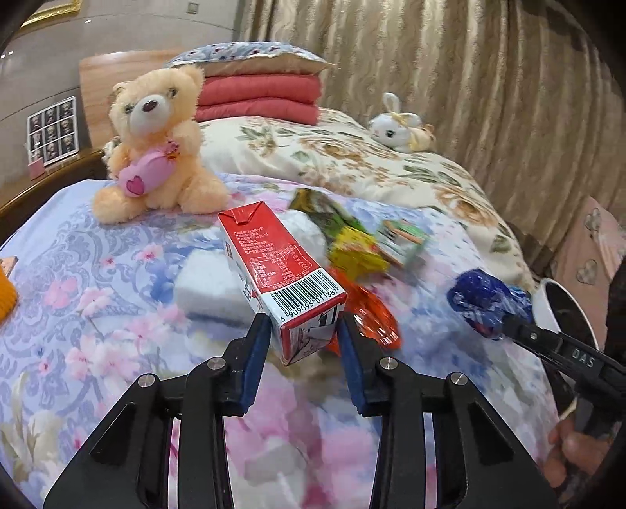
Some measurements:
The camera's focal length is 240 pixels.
From the bed at (98, 313), how far is the red carton at (279, 274)?
A) 13.2 centimeters B) 18.6 centimeters
B

The red carton at (279, 274) and the spot at (454, 184): which is further from the camera?
A) the red carton at (279, 274) B) the spot at (454, 184)
B

I want to know how far the bed at (98, 313) is from the camera.
A) 6.2 centimeters B) 9.9 centimeters C) 3.9 centimeters D) 15.7 centimeters
D

